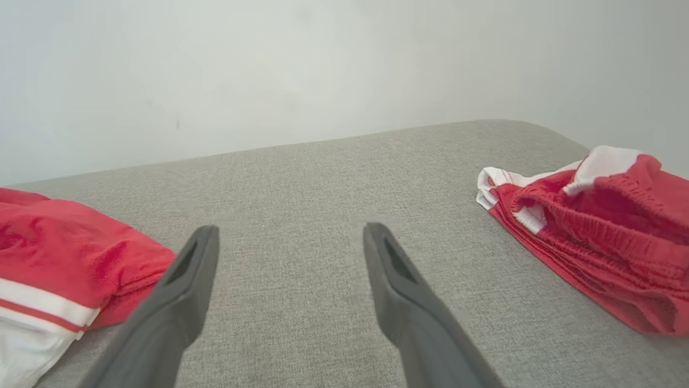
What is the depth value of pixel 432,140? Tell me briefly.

The distance between the lens and pixel 432,140 is 43.1 centimetres.

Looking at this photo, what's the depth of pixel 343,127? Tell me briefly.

Relative to the camera, pixel 343,127 sits at a depth of 62.4 centimetres.

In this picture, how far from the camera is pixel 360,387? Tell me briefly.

The distance from the camera to pixel 360,387 is 17.1 centimetres.

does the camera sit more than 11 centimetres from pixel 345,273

Yes

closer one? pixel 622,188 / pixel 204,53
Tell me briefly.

Checking pixel 622,188 against pixel 204,53, the one with less depth is pixel 622,188.

